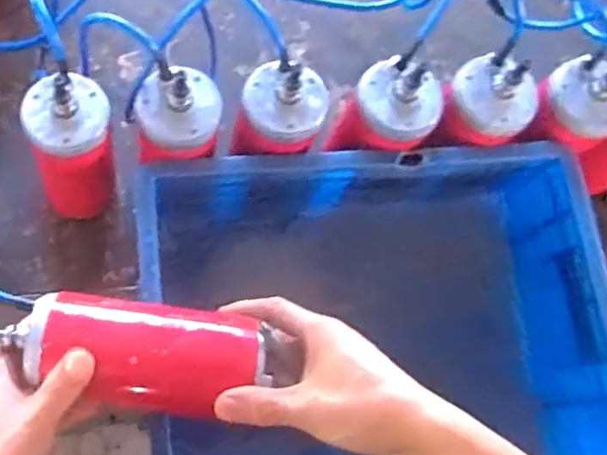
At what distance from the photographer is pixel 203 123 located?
55.4 centimetres

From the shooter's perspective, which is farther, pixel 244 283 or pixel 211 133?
pixel 244 283

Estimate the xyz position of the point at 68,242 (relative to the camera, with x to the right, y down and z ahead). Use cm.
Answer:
(-24.7, 1.5, 65.1)

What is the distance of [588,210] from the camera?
627mm

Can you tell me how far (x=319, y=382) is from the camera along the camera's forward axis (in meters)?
0.435

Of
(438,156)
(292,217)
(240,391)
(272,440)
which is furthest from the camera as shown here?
(292,217)

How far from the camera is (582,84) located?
0.637 metres

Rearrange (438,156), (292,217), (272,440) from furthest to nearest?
1. (292,217)
2. (438,156)
3. (272,440)

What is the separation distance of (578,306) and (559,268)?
40mm

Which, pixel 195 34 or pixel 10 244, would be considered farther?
pixel 195 34

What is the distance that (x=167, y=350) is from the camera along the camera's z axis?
44.4cm

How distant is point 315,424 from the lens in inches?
16.89

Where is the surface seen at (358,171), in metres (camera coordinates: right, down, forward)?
(0.045, -0.050, 0.613)

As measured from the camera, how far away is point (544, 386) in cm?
65.7

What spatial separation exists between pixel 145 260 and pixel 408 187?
0.970 feet

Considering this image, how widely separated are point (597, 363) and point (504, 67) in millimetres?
264

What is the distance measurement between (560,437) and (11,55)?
687 millimetres

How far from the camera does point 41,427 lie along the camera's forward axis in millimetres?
393

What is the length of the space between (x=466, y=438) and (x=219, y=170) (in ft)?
0.991

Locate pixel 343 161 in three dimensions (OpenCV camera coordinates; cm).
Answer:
(3.1, -5.9, 60.7)

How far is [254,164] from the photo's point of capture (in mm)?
592

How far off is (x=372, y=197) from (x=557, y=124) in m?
0.174

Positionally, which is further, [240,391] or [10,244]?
[10,244]
